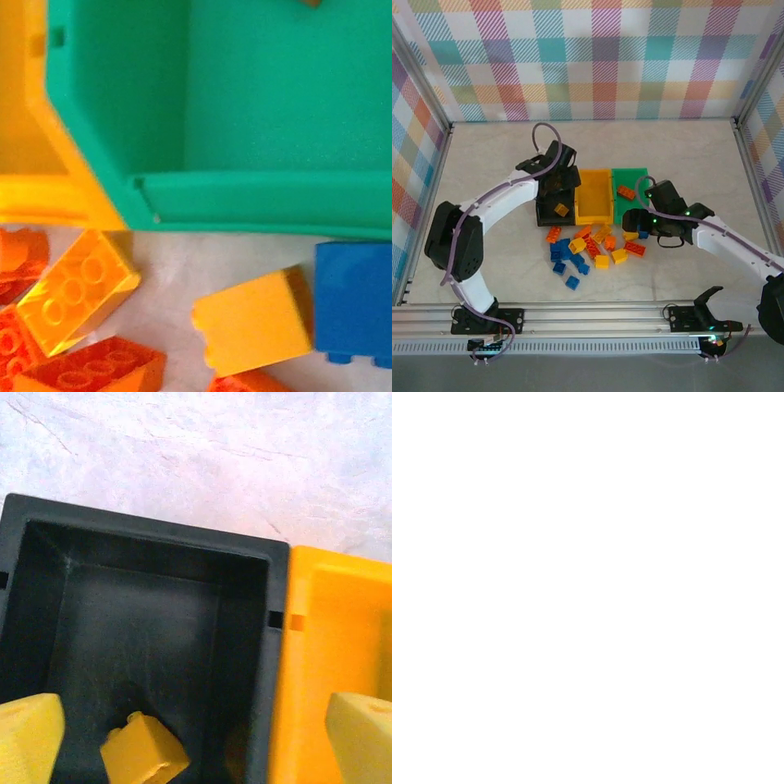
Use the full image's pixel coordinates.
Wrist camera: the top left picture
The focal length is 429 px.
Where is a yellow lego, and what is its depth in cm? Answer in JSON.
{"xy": [251, 319], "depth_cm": 15.9}
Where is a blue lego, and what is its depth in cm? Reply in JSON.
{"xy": [363, 303], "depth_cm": 14.4}
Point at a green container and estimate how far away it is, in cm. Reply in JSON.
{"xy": [312, 198], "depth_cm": 13.9}
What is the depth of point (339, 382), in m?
0.179
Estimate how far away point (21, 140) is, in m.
0.232
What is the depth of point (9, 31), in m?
0.232
